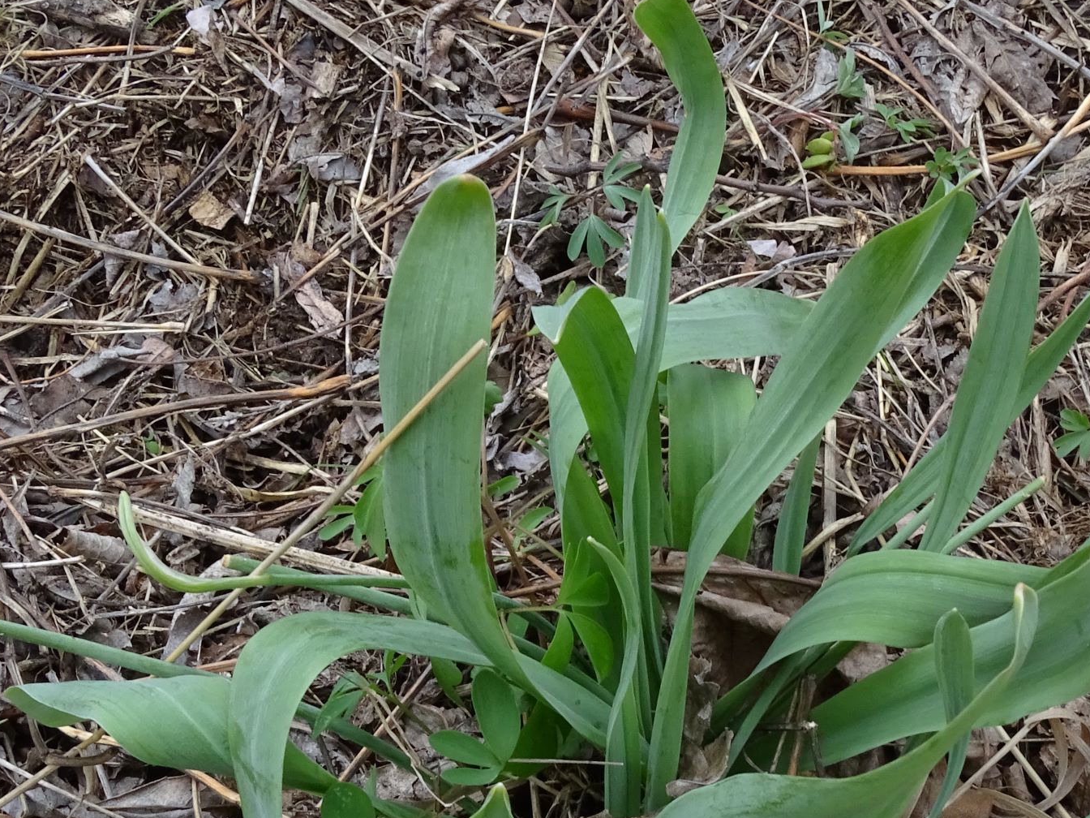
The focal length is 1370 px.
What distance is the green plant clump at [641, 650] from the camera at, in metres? I'd say 0.348 m.
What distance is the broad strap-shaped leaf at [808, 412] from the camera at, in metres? I'd say 0.335 m.
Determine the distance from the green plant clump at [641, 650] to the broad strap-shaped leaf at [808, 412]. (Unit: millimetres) My estimate is 73 mm.
